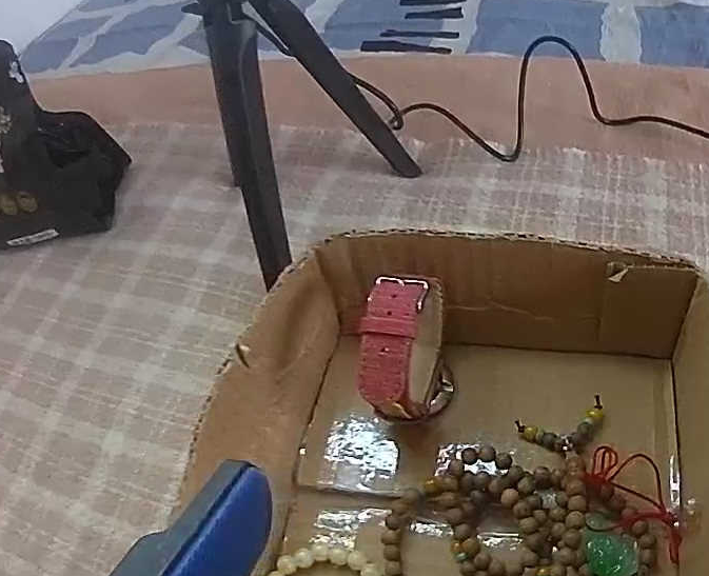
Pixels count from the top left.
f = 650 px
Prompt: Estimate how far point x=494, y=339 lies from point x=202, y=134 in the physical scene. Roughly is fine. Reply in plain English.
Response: About 282 mm.

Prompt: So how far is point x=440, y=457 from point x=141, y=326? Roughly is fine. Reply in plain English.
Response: Estimated: 186 mm.

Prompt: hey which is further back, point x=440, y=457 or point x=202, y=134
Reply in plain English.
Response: That's point x=202, y=134.

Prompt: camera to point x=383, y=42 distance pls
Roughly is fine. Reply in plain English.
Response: 530 mm.

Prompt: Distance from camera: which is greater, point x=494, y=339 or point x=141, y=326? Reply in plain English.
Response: Looks like point x=141, y=326.

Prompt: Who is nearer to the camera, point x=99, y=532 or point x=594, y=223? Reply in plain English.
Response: Going with point x=99, y=532.

